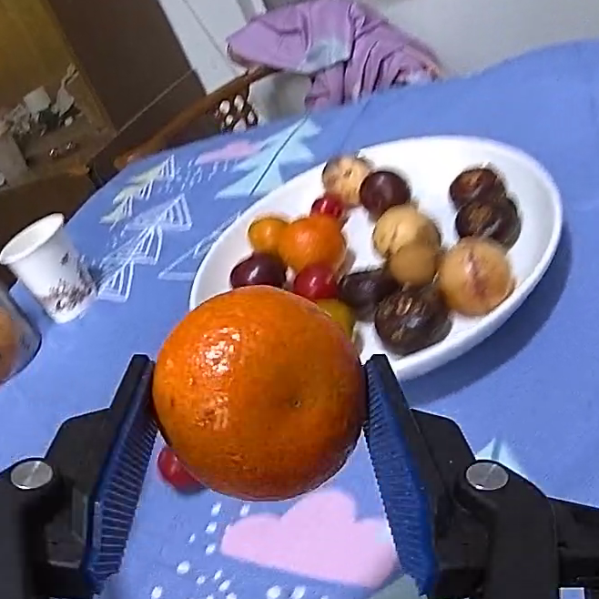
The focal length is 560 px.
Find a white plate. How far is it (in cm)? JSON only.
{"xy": [428, 163], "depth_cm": 44.1}
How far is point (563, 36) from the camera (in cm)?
119.0
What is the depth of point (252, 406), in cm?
10.1
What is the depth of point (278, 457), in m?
0.101
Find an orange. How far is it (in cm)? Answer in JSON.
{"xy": [256, 380], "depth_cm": 10.2}
